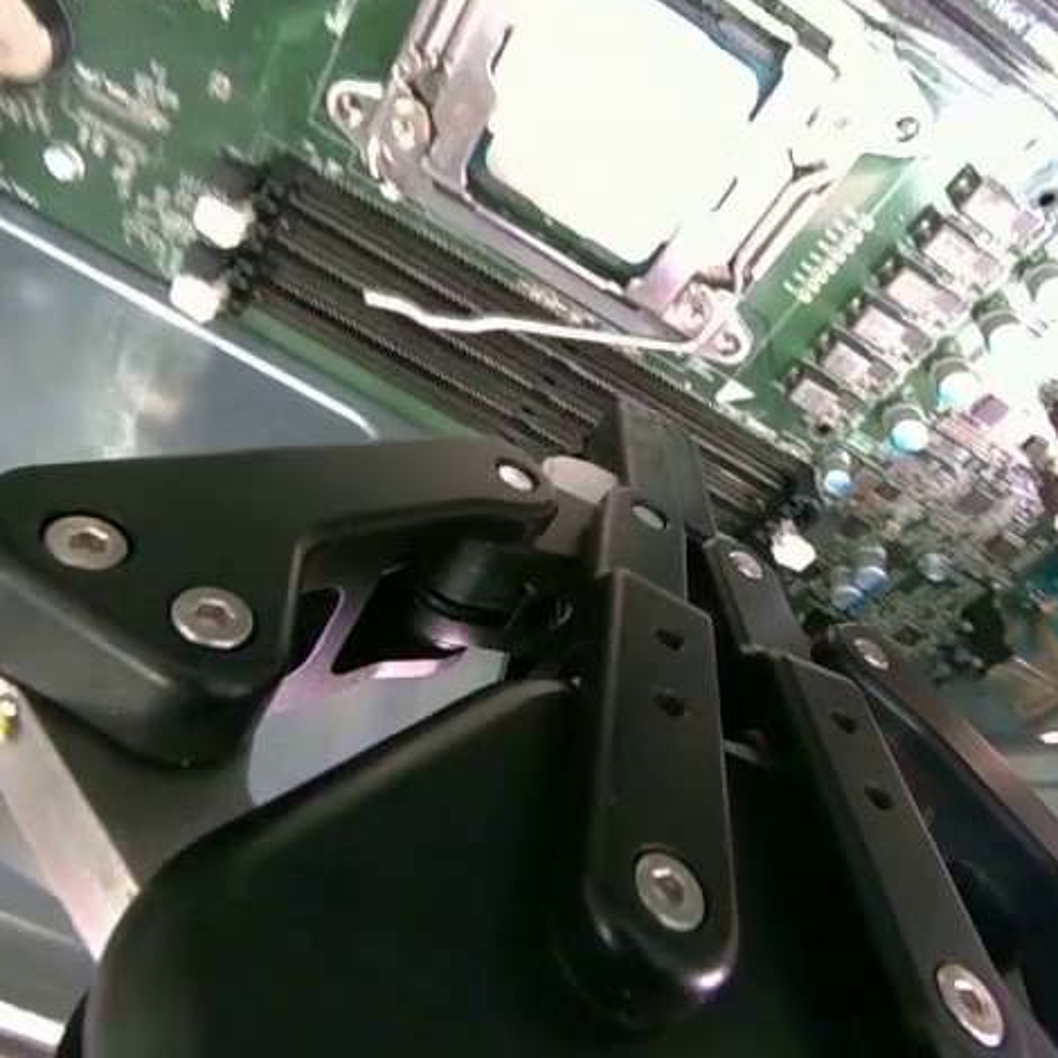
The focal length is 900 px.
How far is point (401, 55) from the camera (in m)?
0.168
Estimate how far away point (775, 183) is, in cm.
17.3
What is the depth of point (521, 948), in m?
0.061
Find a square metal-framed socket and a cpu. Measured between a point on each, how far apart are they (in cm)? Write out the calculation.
Square metal-framed socket: pixel (746, 226), depth ≈ 17.9 cm
Cpu: pixel (611, 111), depth ≈ 16.7 cm
Gap in the image plane ≈ 3.3 cm
Depth gap = 17.9 - 16.7 = 1.2 cm
Straight-line distance = √(gap in the image plane² + depth gap²) = √(3.3² + 1.2²) = 3.5 cm
